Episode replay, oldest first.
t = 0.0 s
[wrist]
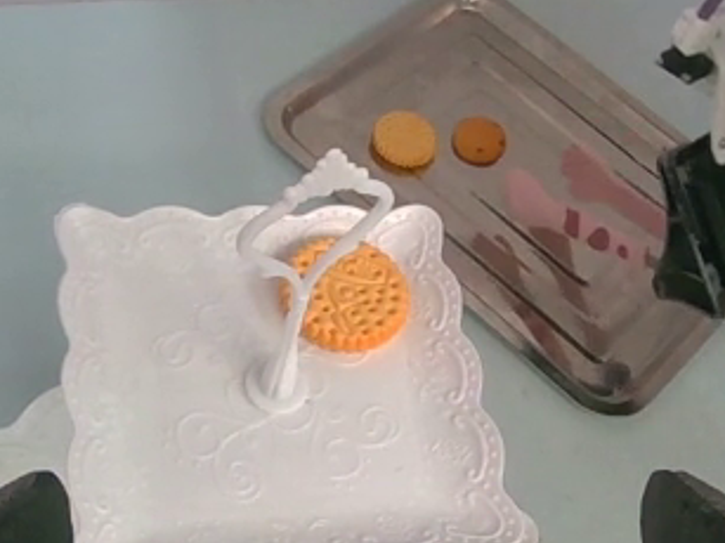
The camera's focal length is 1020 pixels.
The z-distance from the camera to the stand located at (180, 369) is 0.354 m.
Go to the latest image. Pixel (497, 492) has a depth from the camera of 0.348 m.
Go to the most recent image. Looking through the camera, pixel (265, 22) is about 0.826 m away.
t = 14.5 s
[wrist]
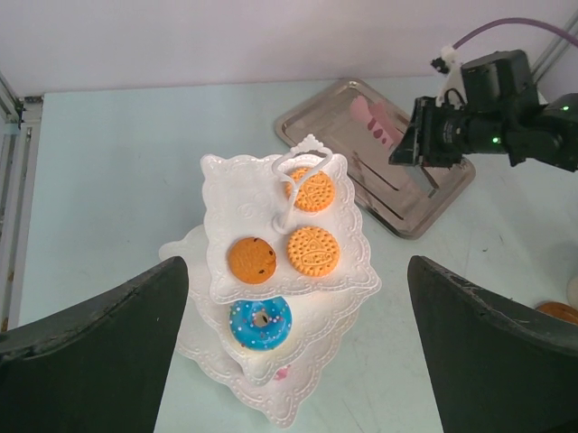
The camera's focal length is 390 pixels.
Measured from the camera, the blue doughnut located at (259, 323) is 0.438 m away.
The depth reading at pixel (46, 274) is 0.574 m.
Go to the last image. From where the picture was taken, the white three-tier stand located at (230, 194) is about 0.371 m away.
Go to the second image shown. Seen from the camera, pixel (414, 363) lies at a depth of 0.570 m.
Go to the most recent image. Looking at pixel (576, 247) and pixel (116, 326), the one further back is pixel (576, 247).
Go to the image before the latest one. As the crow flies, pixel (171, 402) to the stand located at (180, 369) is 0.013 m.
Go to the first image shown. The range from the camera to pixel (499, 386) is 0.674 m.
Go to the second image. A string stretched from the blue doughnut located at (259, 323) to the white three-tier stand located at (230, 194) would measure 0.158 m.
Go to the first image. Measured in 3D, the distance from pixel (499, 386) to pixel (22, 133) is 0.376 m.
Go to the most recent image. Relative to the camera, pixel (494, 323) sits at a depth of 0.084 m.
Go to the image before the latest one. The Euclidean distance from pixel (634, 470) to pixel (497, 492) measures 0.338 m.
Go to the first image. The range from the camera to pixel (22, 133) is 0.726 m.
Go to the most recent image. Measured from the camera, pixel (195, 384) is 0.521 m away.
